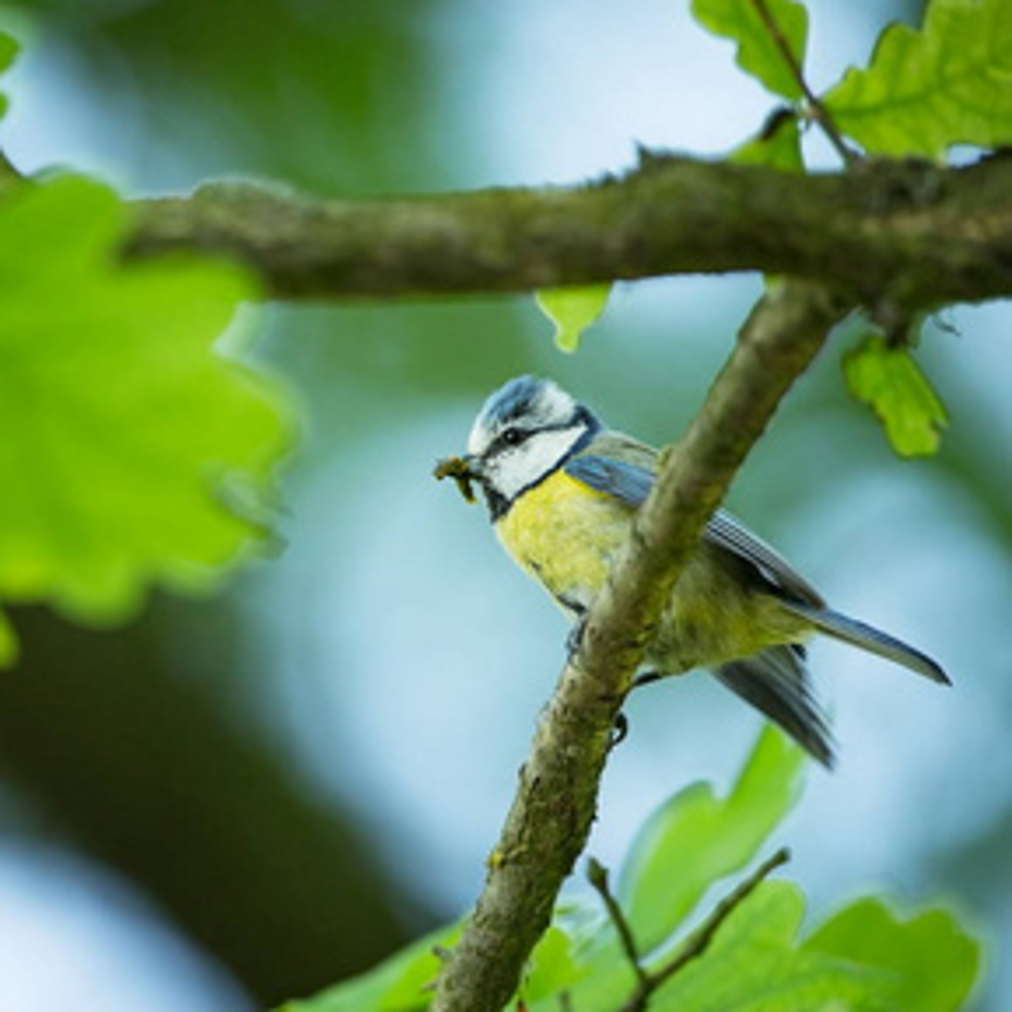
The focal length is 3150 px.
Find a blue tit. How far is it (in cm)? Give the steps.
Pixel: (716, 586)
Endpoints: (474, 428), (947, 681)
Size in pixels = √((947 − 474)² + (681 − 428)²) = 536 px
Physical size ≈ 12.2 cm
Depth = focal length × physical size / size in pixels = 3150 × 12.2 / 536 = 71.7 cm
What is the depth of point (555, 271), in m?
0.39
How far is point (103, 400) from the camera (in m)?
0.37
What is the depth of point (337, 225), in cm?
38.8
